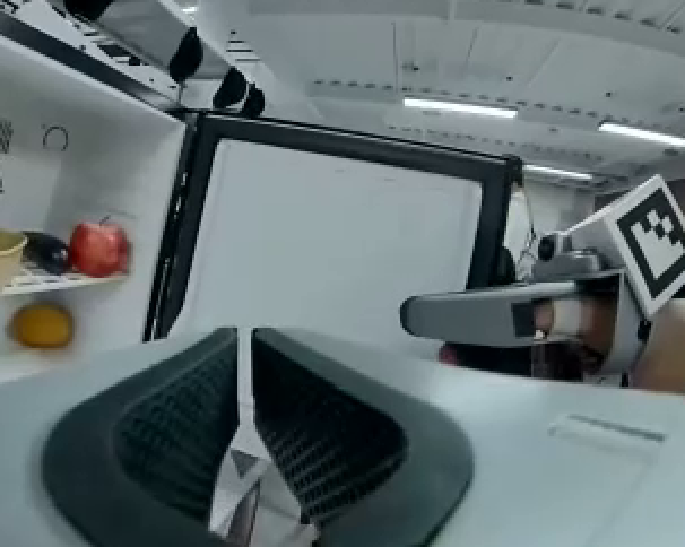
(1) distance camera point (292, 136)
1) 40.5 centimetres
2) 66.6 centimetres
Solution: 1)
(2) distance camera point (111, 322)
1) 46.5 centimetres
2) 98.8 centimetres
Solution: 1)
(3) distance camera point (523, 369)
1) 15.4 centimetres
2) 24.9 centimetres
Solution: 2)
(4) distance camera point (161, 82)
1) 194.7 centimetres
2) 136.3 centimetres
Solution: 1)
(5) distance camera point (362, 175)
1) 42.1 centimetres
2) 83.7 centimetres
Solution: 1)
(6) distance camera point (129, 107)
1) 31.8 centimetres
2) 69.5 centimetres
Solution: 1)
